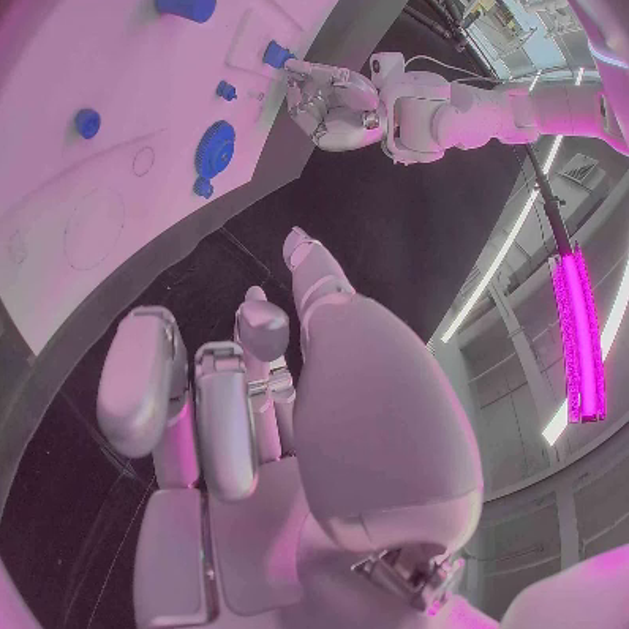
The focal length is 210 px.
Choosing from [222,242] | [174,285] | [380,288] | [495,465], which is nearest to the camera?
[174,285]

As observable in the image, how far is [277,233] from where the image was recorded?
3.095ft

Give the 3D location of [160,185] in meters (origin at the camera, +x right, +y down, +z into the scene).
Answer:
(-0.154, -0.106, 0.168)

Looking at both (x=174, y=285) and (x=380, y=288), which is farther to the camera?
(x=380, y=288)

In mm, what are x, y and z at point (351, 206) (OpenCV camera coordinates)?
(188, -444, 1029)

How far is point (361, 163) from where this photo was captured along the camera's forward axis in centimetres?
95.8

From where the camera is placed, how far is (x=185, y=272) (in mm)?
663

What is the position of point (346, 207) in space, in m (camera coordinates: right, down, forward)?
(0.163, -0.436, 1.030)

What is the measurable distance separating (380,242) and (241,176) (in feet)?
2.932

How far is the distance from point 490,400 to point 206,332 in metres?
2.981

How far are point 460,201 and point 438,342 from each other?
1.391 meters

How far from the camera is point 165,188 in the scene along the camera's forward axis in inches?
6.99

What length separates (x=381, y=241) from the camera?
1.078 metres

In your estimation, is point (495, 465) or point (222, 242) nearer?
point (222, 242)

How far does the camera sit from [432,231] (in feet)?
3.441

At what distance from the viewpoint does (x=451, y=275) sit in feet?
3.658

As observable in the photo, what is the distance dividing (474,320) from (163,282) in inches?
139.76

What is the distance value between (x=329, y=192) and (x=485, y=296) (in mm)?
2993

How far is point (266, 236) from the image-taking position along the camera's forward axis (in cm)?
89.9

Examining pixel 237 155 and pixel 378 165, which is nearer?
pixel 237 155

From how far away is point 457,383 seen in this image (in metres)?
1.948

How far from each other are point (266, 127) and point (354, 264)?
0.873 metres

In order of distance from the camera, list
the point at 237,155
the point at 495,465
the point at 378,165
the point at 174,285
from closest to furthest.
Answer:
the point at 237,155 < the point at 174,285 < the point at 378,165 < the point at 495,465
